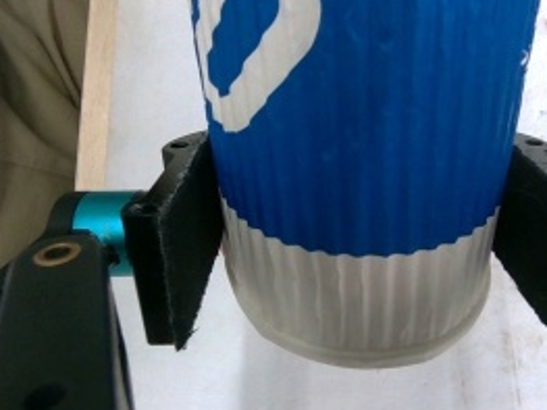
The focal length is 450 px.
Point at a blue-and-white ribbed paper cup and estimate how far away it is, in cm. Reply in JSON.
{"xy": [362, 34], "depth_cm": 6.4}
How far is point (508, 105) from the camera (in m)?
0.079
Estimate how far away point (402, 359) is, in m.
0.092
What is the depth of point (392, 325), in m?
0.088
